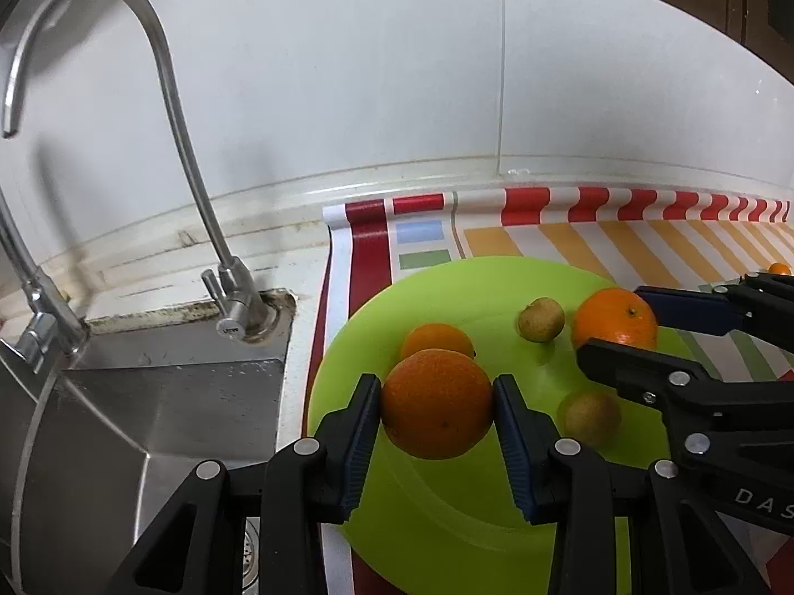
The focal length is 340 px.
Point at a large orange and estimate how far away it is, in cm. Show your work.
Pixel: (435, 393)
Opposite edges: (381, 404), (491, 404)
Apparent size = 491 − 381 = 110 px
Real size ≈ 3.6 cm
Distance from the camera = focal length × real size / apparent size = 340 × 3.6 / 110 = 11.1 cm
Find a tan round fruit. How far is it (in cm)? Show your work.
Pixel: (540, 321)
Opposite edges: (523, 337), (560, 305)
Apparent size = √((560 − 523)² + (337 − 305)²) = 49 px
Real size ≈ 2.9 cm
Distance from the camera = focal length × real size / apparent size = 340 × 2.9 / 49 = 20.1 cm
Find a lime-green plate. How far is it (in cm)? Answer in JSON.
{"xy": [441, 529], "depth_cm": 11.8}
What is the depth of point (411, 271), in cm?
26.5
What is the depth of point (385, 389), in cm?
10.9
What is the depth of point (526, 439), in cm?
8.2
